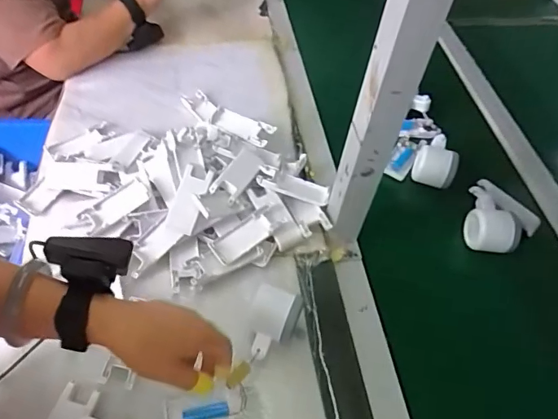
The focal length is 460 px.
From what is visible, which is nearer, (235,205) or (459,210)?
(235,205)

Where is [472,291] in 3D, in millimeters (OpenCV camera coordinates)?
(292, 124, 735)

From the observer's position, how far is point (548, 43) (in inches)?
45.45

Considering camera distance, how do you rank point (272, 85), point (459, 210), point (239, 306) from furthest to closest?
1. point (272, 85)
2. point (459, 210)
3. point (239, 306)

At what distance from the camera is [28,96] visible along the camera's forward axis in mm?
941

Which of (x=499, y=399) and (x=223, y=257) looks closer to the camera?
(x=223, y=257)

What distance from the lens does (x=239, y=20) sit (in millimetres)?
951

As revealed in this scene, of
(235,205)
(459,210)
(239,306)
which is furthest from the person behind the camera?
(459,210)

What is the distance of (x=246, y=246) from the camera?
1.992 feet

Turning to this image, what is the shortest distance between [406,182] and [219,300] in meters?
0.362

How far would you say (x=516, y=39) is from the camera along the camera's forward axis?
115.0 cm

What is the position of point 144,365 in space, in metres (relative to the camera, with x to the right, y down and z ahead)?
(-0.114, 0.132, 0.386)

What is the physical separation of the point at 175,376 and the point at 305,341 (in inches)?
8.21

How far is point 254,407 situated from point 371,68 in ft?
1.224

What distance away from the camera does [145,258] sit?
58.6 cm

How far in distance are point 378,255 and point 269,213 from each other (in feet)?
0.690

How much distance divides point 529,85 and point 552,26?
0.261 metres

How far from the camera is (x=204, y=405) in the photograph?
1.612ft

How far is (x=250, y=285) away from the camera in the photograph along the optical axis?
56.1 cm

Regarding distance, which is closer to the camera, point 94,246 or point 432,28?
point 94,246

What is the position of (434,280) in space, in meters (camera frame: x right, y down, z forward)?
(0.237, 0.110, 0.740)

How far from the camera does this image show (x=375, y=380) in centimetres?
56.2

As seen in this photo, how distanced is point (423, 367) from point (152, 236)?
487 millimetres
